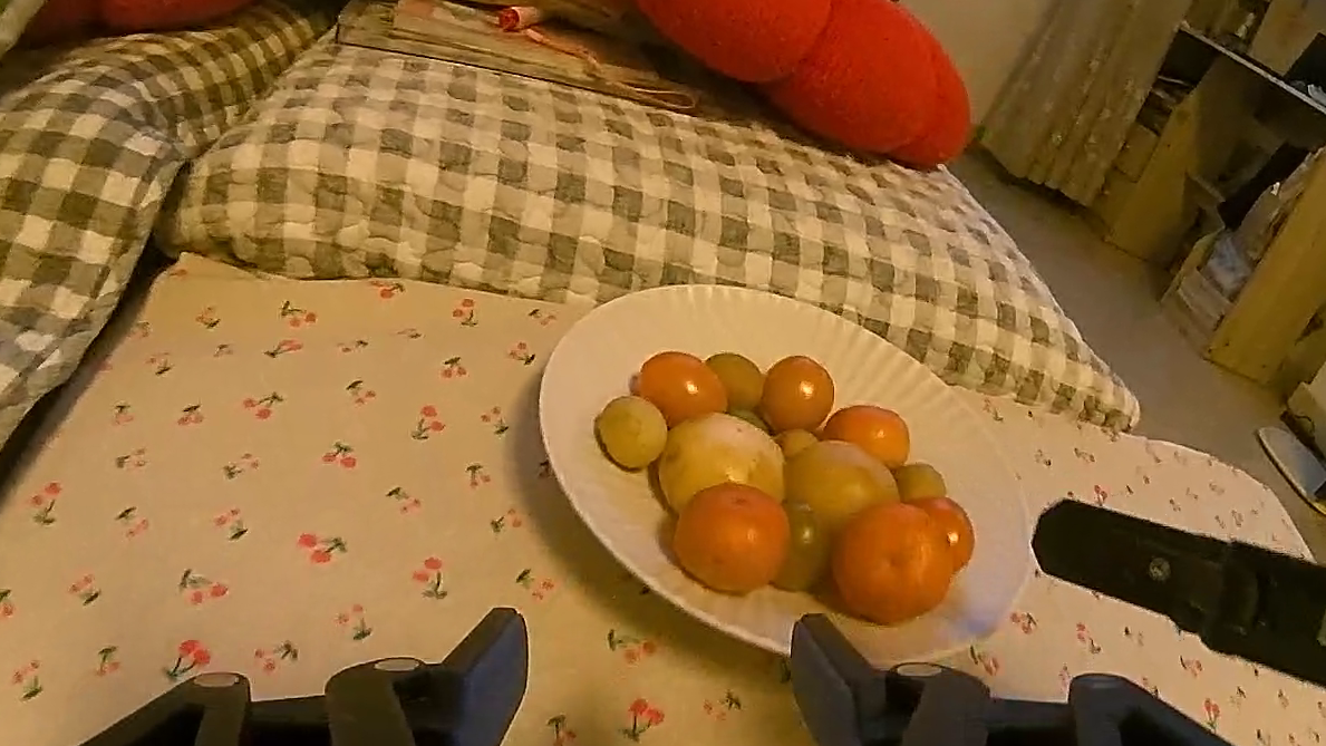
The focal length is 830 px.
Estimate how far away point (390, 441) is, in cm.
32.6
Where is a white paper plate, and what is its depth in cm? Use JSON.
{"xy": [767, 328], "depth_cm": 39.9}
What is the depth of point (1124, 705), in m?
0.08
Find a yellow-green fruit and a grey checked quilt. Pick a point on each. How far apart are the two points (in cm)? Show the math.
Yellow-green fruit: pixel (630, 428), depth: about 30.7 cm
Grey checked quilt: pixel (370, 162), depth: about 37.3 cm
Offset across the image: about 18.5 cm
Depth offset = 37.3 - 30.7 = 6.6 cm
Straight-line distance = sqrt(offset across the image^2 + depth offset^2) = sqrt(18.5^2 + 6.6^2) = 19.6 cm
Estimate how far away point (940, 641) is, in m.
0.27
